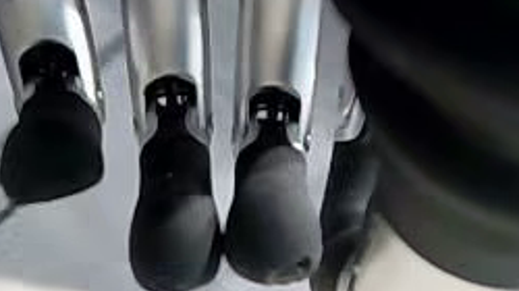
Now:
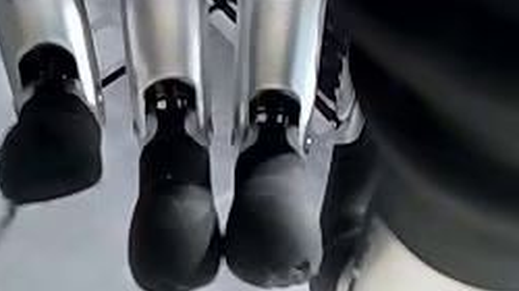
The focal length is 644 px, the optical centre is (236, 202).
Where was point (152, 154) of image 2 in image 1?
on the gripper
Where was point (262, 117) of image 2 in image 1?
on the gripper
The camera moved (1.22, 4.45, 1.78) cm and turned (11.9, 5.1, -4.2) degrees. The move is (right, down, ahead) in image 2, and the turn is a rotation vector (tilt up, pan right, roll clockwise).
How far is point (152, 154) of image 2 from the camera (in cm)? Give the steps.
In image 1: it moves with the camera, so can't triangulate
Depth by eye ≈ 13.0 cm
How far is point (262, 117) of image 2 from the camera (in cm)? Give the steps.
In image 1: it moves with the camera, so can't triangulate
Depth by eye ≈ 13.2 cm
